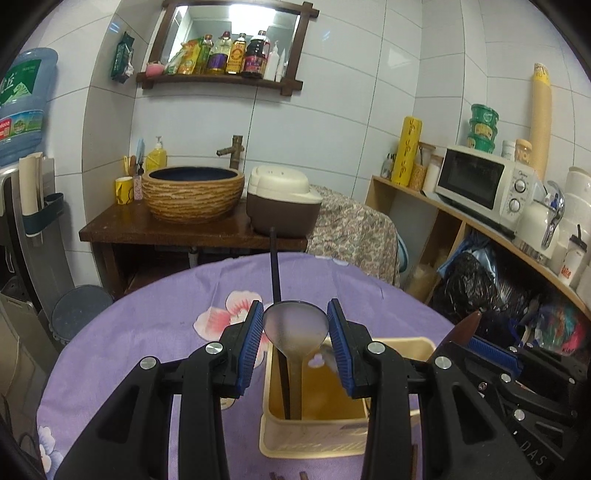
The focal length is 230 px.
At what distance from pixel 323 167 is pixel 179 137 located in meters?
0.72

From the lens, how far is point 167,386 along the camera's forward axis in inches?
2.41

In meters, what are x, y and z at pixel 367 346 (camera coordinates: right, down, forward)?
(0.027, 0.038, 0.078)

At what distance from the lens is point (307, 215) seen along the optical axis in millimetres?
666

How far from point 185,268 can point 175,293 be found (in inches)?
23.05

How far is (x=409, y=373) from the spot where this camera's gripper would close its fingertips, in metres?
0.08

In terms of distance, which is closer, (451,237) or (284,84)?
(284,84)

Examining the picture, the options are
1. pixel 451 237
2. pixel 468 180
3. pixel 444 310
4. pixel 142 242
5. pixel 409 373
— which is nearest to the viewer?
pixel 409 373

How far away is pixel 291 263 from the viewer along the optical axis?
0.52 meters

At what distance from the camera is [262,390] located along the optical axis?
247 millimetres

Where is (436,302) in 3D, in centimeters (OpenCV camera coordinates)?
(50.7, 19.9, 69.0)

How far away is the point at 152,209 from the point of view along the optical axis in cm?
62.2

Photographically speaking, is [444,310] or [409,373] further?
[444,310]

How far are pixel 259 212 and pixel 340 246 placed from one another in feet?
0.94

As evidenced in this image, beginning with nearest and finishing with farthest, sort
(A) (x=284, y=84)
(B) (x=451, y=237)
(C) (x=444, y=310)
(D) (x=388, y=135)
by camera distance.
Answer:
(C) (x=444, y=310), (A) (x=284, y=84), (B) (x=451, y=237), (D) (x=388, y=135)

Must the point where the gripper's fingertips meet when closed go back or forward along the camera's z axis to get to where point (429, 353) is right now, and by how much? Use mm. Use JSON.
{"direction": "forward", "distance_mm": 28}

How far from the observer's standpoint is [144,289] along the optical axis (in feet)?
1.16

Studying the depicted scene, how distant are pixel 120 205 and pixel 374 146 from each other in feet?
4.17

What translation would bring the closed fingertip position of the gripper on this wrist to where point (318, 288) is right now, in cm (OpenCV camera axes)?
(4.7, 4.9, 32.6)

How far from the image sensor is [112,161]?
0.65 meters

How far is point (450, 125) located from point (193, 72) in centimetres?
120.4

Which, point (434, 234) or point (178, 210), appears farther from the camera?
point (434, 234)

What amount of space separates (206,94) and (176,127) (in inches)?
8.02

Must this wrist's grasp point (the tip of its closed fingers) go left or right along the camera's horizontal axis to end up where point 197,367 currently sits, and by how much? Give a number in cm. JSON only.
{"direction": "left", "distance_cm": 3.4}

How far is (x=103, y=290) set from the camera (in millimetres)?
619

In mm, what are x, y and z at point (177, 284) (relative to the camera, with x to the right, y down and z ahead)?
(-224, 69, 385)

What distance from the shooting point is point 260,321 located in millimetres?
112
